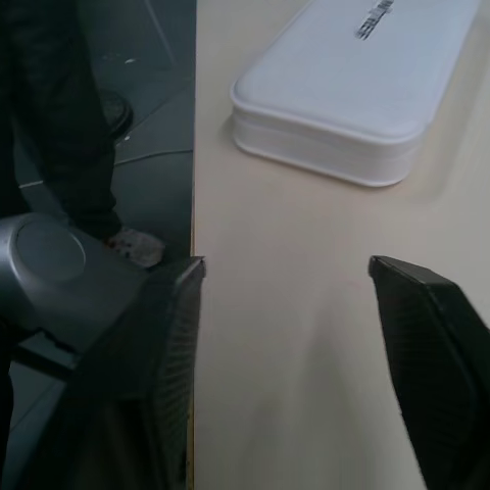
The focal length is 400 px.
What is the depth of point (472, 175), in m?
0.18
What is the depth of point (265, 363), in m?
0.13
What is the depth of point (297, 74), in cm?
18.2
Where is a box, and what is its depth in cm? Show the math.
Location: (366, 71)
Opposite edges: (267, 48), (441, 98)
Apparent size = √((441 - 267)² + (98 - 48)²) = 181 px
Actual size ≈ 8.5 cm
Distance from the camera = focal length · actual size / apparent size = 400 · 8.5 / 181 = 18.8 cm
